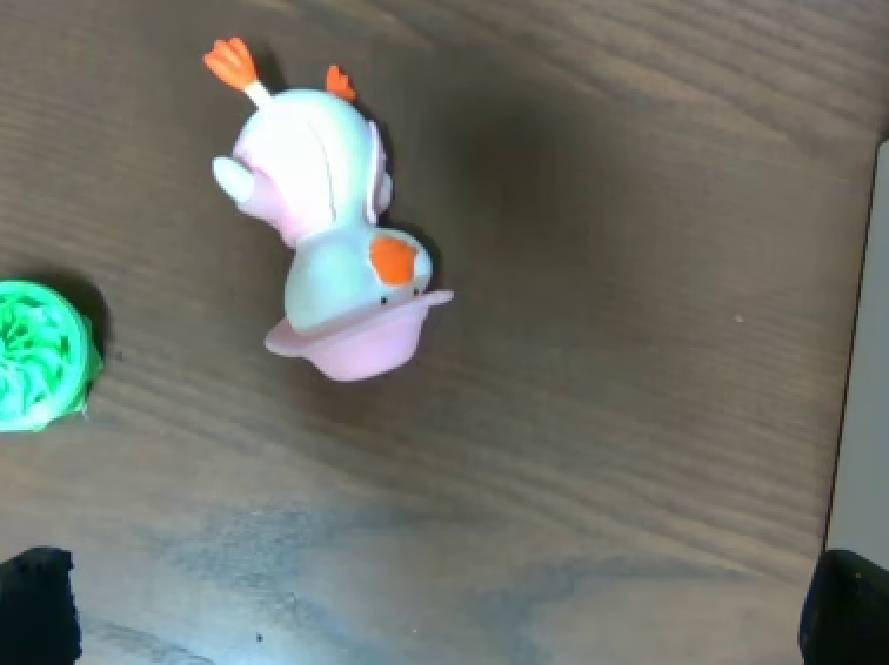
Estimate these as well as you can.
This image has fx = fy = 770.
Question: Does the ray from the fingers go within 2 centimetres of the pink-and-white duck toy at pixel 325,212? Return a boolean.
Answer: false

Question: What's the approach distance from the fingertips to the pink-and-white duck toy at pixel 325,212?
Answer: around 0.180 metres

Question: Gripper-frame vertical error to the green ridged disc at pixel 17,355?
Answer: down: 0.052 metres

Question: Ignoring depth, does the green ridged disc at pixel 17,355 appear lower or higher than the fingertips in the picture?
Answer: higher

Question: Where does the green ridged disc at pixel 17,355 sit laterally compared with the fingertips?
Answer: left: 0.139 metres

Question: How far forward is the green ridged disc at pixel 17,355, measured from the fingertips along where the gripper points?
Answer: around 0.155 metres

